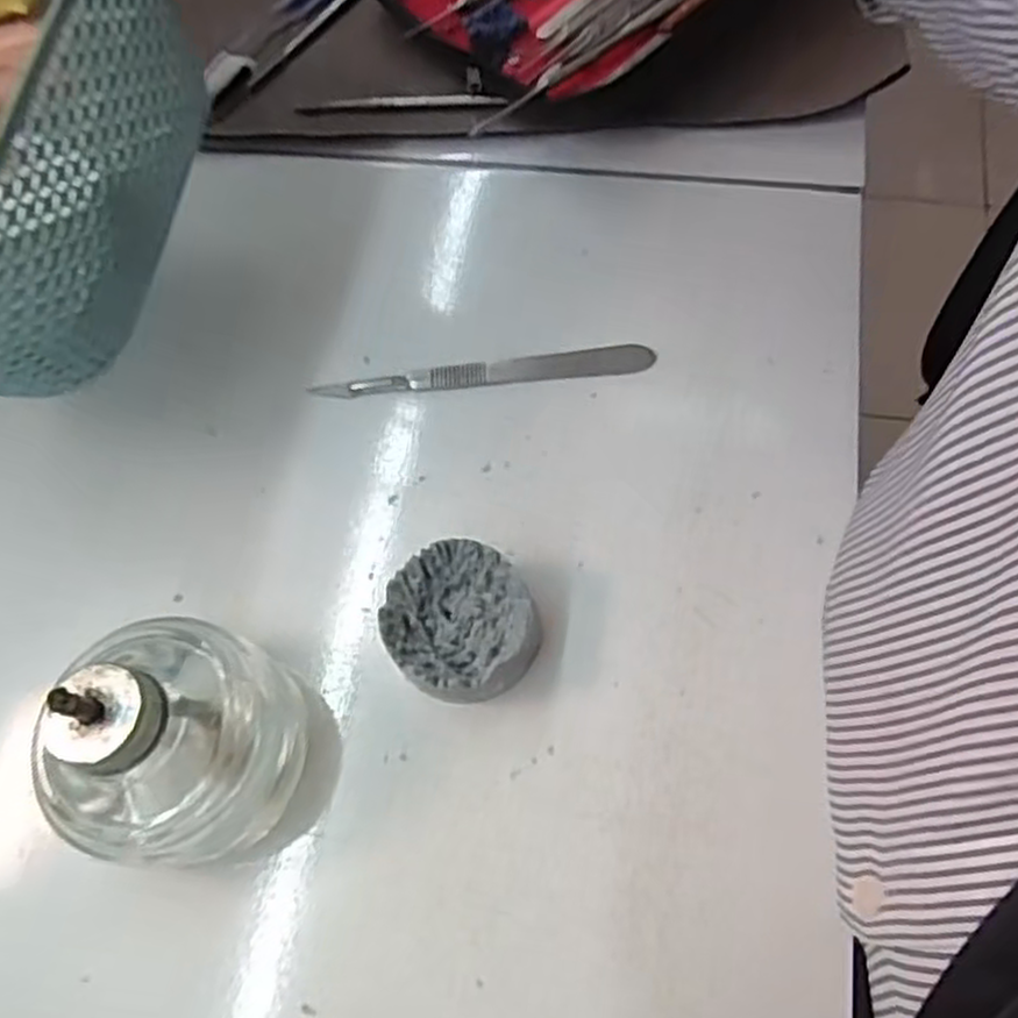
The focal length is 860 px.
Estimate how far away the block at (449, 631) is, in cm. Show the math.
Edges: (459, 538), (459, 704)
Actual size ≈ 5.8 cm
Size in pixels = 704 − 538 = 166 px
Depth = focal length × actual size ÷ size in pixels = 860 × 5.8 ÷ 166 = 30.0 cm
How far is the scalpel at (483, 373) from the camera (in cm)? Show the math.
Edges: (315, 395), (656, 357)
Actual size ≈ 14.1 cm
Size in pixels = √((656 − 315)² + (395 − 357)²) = 343 px
Depth = focal length × actual size ÷ size in pixels = 860 × 14.1 ÷ 343 = 35.4 cm
